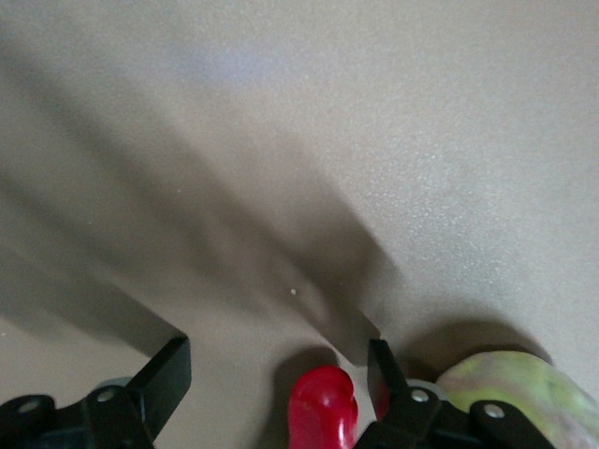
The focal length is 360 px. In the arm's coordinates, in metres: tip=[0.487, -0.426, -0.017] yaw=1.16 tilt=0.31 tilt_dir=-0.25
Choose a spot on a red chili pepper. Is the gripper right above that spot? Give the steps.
Red chili pepper: pixel (324, 412)
Where the gripper would land: (279, 365)
Offset right in the picture ≈ 0.016 m
Offset up in the picture ≈ 0.005 m (measured in the arm's xy plane; from this camera angle, the point appears below the landing spot)
Picture right, in the arm's axes = (cos(yaw), sin(yaw)) = (cos(1.16), sin(1.16)) = (0.399, 0.917)
Picture up, in the arm's axes = (-sin(yaw), cos(yaw)) = (-0.917, 0.399)
Move = offset right × picture right + offset up × picture up = 0.016 × (0.399, 0.917) + 0.005 × (-0.917, 0.399) = (0.002, 0.017) m
Goal = tip + move = (0.487, -0.426) + (0.002, 0.017) = (0.489, -0.409) m
Length of the move = √(0.002² + 0.017²) = 0.017 m
Lined up (within 0.02 m)? 0.017 < 0.02, so yes
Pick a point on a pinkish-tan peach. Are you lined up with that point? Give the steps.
Pinkish-tan peach: pixel (524, 398)
Where the gripper would land: (279, 365)
Offset right in the picture ≈ 0.085 m
Offset up in the picture ≈ 0.018 m (measured in the arm's xy plane; from this camera angle, the point appears below the landing spot)
Picture right, in the arm's axes = (cos(yaw), sin(yaw)) = (cos(1.16), sin(1.16)) = (0.399, 0.917)
Picture up, in the arm's axes = (-sin(yaw), cos(yaw)) = (-0.917, 0.399)
Move = offset right × picture right + offset up × picture up = 0.085 × (0.399, 0.917) + 0.018 × (-0.917, 0.399) = (0.017, 0.085) m
Goal = tip + move = (0.487, -0.426) + (0.017, 0.085) = (0.504, -0.341) m
Length of the move = √(0.017² + 0.085²) = 0.087 m
Lined up (within 0.02 m)? 0.087 ≥ 0.02, so no
